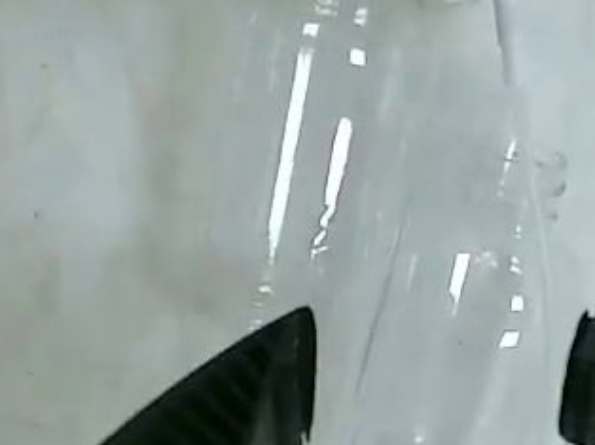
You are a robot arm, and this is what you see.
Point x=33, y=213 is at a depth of two hundred seven millimetres.
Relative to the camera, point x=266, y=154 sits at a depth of one hundred ninety-three millimetres.
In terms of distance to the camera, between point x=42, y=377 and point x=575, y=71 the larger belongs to point x=42, y=377.
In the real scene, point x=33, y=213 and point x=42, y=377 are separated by forty-five millimetres, point to point.
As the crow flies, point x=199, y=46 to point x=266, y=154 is twenty-seven millimetres.
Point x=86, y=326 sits two hundred seventeen millimetres from the camera.
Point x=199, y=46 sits one hundred eighty-three millimetres from the camera.
